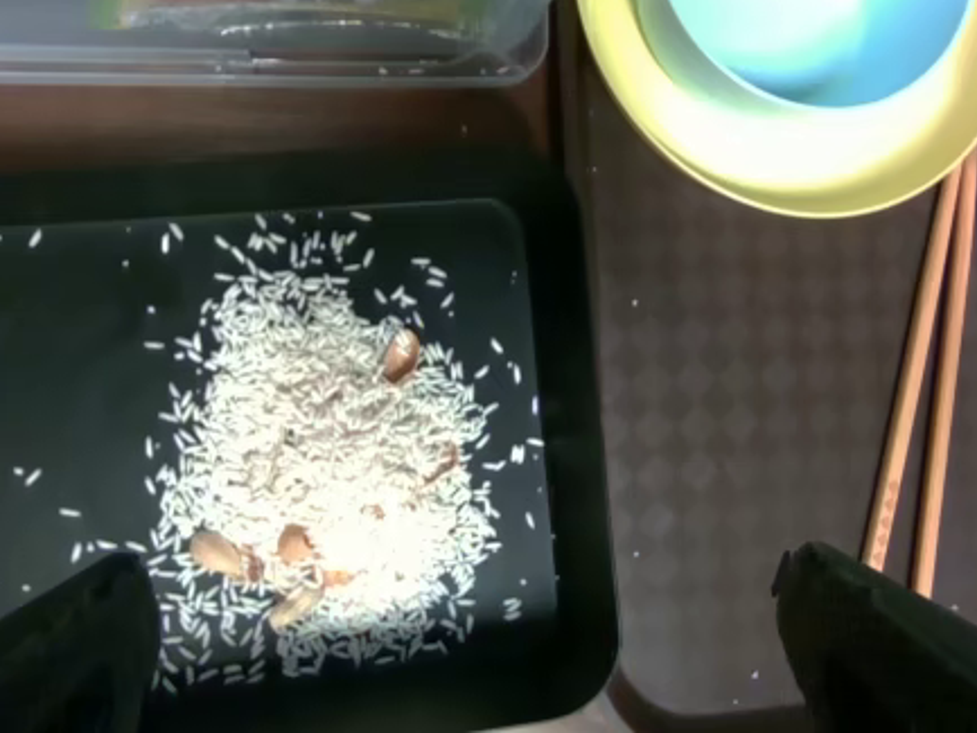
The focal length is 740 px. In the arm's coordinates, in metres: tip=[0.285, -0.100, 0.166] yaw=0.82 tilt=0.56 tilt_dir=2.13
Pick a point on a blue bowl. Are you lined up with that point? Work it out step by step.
Blue bowl: at (824, 3)
Spot straight below the gripper: (380, 459)
Gap right in the picture ≈ 0.177 m
Gap up in the picture ≈ 0.186 m
Picture right, in the arm's axes = (cos(yaw), sin(yaw)) = (cos(0.82), sin(0.82)) = (0.682, 0.731)
Picture up, in the arm's axes = (-sin(yaw), cos(yaw)) = (-0.731, 0.682)
Move = gap right · picture right + gap up · picture up = 0.177 · (0.682, 0.731) + 0.186 · (-0.731, 0.682) = (-0.015, 0.256) m
Goal = tip + move = (0.285, -0.100) + (-0.015, 0.256) = (0.270, 0.156) m
Length of the move = √((-0.015)² + 0.256²) = 0.256 m
Lined up (within 0.02 m)? 0.256 ≥ 0.02, so no
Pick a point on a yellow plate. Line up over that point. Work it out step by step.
Yellow plate: at (763, 168)
Spot straight below the gripper: (380, 459)
Gap right in the picture ≈ 0.148 m
Gap up in the picture ≈ 0.114 m
Picture right, in the arm's axes = (cos(yaw), sin(yaw)) = (cos(0.82), sin(0.82)) = (0.682, 0.731)
Picture up, in the arm's axes = (-sin(yaw), cos(yaw)) = (-0.731, 0.682)
Move = gap right · picture right + gap up · picture up = 0.148 · (0.682, 0.731) + 0.114 · (-0.731, 0.682) = (0.018, 0.186) m
Goal = tip + move = (0.285, -0.100) + (0.018, 0.186) = (0.303, 0.086) m
Length of the move = √(0.018² + 0.186²) = 0.187 m
Lined up before the move (within 0.02 m)? 0.187 ≥ 0.02, so no
